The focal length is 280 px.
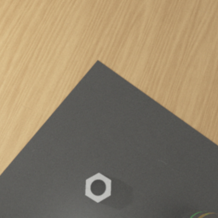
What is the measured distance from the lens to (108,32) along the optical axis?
0.451m

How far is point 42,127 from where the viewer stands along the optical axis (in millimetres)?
403

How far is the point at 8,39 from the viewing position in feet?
1.436

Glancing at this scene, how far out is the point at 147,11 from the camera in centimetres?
46.6

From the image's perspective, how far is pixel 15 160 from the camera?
389 millimetres

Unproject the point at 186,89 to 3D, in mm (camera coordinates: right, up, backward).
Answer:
(120, 29, -432)

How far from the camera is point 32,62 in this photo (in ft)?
1.411

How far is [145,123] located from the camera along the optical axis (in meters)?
0.412

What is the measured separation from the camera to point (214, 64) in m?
0.447

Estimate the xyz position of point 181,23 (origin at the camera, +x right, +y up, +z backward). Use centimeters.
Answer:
(12.0, 14.1, -46.4)

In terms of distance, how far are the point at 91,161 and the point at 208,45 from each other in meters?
0.263

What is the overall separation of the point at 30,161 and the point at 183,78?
25.5 cm

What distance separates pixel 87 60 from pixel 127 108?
0.095 m

